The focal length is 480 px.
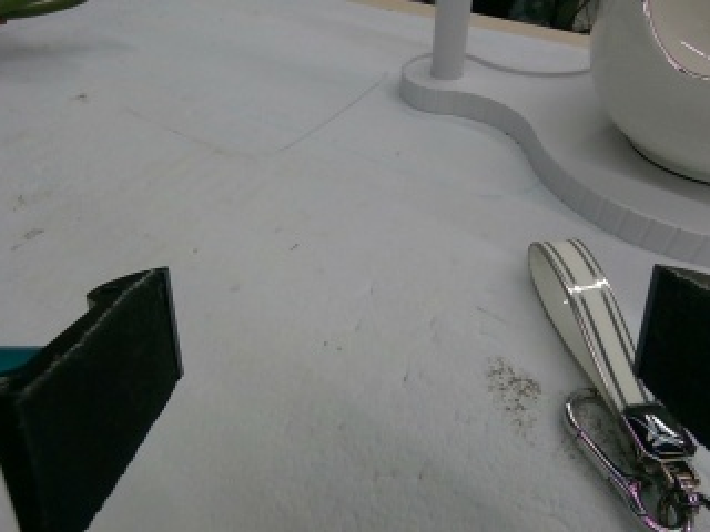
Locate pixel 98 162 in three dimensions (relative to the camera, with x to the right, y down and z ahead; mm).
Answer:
(-143, -58, 267)

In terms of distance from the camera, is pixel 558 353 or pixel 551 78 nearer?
pixel 558 353

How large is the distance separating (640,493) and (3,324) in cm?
22.9

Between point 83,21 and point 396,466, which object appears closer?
point 396,466

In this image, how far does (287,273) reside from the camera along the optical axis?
203 mm

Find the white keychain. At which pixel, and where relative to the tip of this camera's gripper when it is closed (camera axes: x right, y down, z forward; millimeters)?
[593,322], offset (71, 10, 48)

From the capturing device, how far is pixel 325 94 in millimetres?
315

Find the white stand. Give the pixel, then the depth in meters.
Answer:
(573, 142), 0.241 meters

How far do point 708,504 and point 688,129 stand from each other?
0.14m

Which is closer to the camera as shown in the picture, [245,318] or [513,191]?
[245,318]

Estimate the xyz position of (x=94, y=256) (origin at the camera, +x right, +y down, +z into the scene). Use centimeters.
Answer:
(-11.7, -0.4, 21.4)

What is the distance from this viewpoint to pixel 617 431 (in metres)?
0.15

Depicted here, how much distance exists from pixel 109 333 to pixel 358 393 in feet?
0.34

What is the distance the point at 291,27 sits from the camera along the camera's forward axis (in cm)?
40.1

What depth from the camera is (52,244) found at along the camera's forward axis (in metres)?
0.22

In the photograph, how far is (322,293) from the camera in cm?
19.5

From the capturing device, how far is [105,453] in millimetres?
69

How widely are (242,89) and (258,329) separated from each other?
204 millimetres

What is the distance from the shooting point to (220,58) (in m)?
0.36
